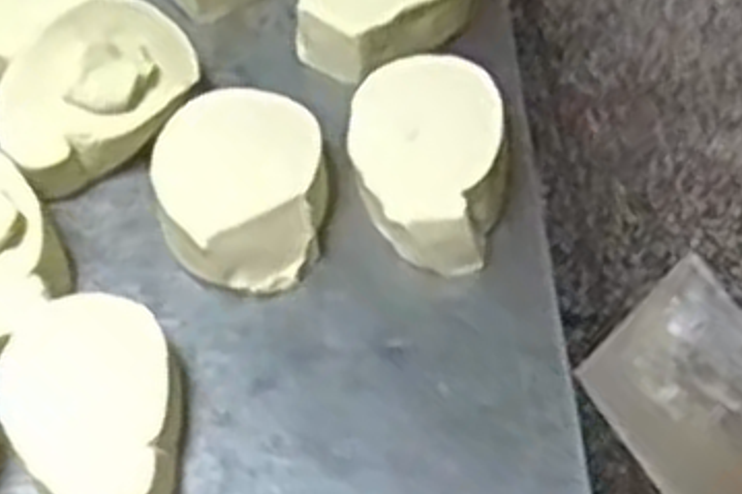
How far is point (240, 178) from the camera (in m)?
0.76
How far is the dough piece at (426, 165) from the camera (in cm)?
78.4
